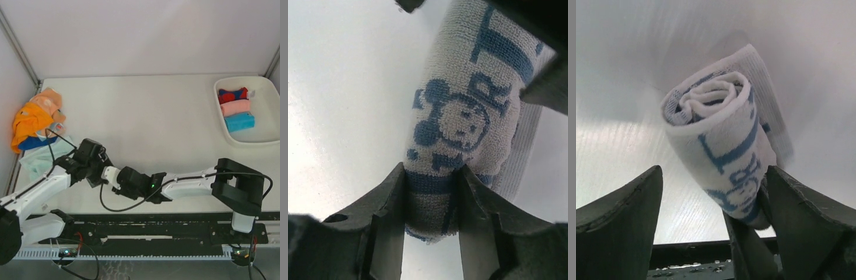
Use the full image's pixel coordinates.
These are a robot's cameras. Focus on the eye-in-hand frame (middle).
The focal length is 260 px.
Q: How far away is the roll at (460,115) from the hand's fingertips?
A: 4.6cm
